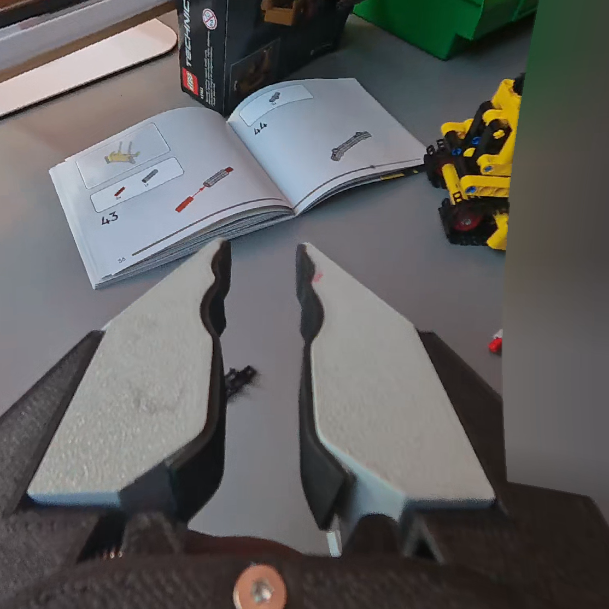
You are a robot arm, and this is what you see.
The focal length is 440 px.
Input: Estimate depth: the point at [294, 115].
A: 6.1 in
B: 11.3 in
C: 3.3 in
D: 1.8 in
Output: B
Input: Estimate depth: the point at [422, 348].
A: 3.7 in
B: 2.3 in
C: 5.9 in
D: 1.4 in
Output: A
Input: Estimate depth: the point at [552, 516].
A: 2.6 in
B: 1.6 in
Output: A
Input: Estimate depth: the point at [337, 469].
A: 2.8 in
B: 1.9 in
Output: A
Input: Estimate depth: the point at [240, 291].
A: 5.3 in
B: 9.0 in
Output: B
